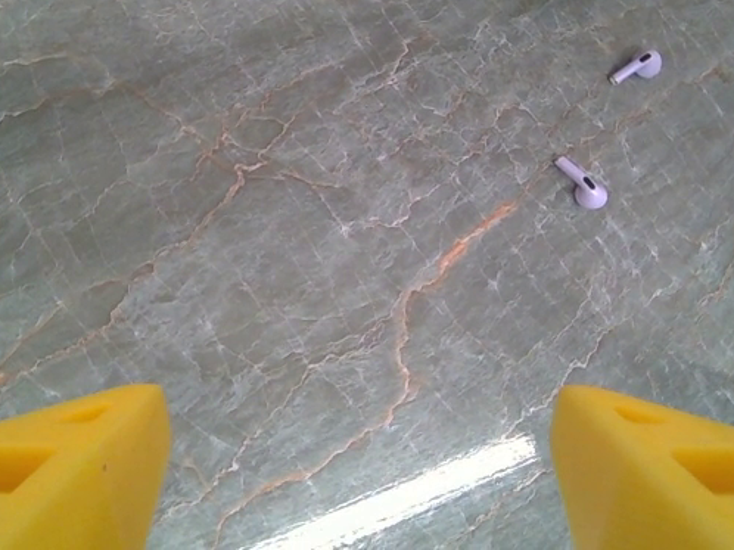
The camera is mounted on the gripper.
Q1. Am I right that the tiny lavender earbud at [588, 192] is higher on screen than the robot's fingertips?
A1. yes

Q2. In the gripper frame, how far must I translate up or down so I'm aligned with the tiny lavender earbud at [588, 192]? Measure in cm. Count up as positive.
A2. -5.3

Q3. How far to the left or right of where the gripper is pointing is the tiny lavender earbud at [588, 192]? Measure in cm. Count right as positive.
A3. 11.6

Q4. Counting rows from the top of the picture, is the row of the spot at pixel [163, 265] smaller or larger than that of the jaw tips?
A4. smaller

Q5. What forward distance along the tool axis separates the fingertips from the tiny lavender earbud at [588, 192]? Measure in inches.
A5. 7.8

